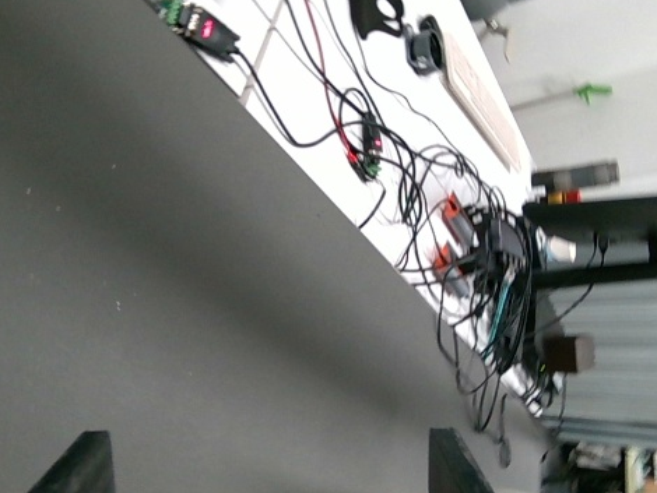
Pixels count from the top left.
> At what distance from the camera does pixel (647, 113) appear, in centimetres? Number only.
228.7
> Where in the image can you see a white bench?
(283, 94)
